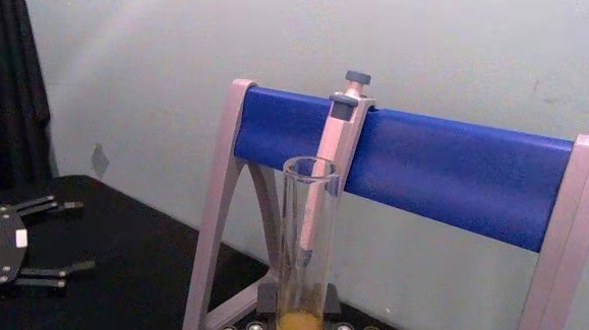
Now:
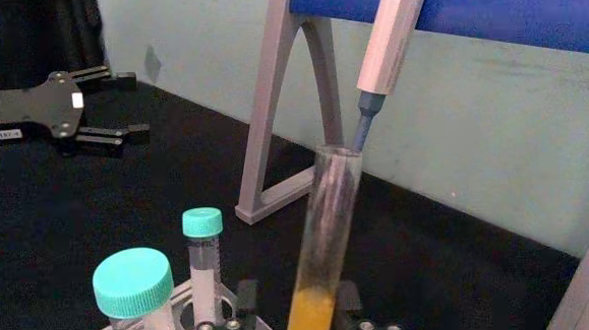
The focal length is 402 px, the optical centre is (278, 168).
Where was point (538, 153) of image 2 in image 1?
[458, 280]
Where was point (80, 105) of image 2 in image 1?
[24, 243]
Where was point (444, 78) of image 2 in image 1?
[374, 207]
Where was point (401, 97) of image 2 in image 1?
[338, 220]
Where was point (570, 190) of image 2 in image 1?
[486, 314]
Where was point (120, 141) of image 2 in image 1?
[63, 282]
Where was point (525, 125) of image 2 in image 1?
[445, 254]
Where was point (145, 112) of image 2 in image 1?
[90, 213]
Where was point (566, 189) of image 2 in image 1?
[483, 313]
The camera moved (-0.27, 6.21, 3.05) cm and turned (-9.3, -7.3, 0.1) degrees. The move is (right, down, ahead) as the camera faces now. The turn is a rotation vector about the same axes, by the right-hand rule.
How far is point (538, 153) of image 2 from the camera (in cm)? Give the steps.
Same point in image 1: (458, 280)
Lens distortion: small
Without the rotation = (458, 280) rotated by (9.3, 7.3, -0.1) degrees = (517, 217)
Shift in y = 217 - 153 = 64 px
Pixels from centre = 217 - 168 = 49 px
Depth = (focal length * move down - pixels from centre * move ahead) / shift = (402 * 6.21 - 49 * 3.05) / 64 = (2496.42 - 149.45) / 64 = 2346.97 / 64 = 36.7 cm
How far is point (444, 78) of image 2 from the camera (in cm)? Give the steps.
Same point in image 1: (374, 207)
Lens distortion: small
Without the rotation = (374, 207) rotated by (9.3, 7.3, -0.1) degrees = (430, 142)
Shift in y = 142 - 78 = 64 px
Pixels from centre = 142 - 168 = -26 px
Depth = (focal length * move down - pixels from centre * move ahead) / shift = (402 * 6.21 - (-26) * 3.05) / 64 = (2496.42 - (-79.3)) / 64 = 2575.72 / 64 = 40.2 cm
